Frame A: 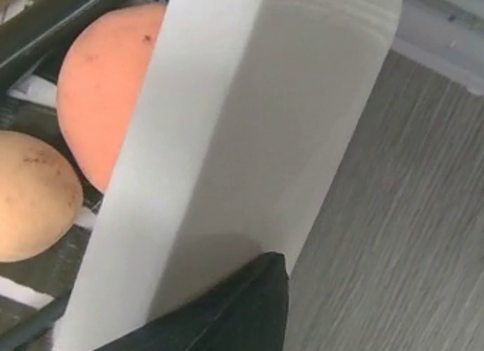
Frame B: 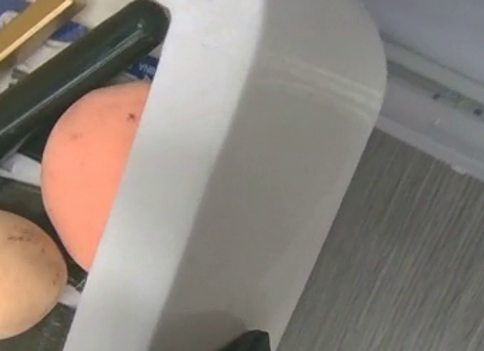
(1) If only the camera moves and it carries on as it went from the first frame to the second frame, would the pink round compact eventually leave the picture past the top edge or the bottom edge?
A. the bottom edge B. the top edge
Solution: A
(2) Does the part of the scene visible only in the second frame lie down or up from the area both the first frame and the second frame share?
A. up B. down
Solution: A
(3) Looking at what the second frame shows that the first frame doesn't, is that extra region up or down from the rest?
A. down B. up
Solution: B
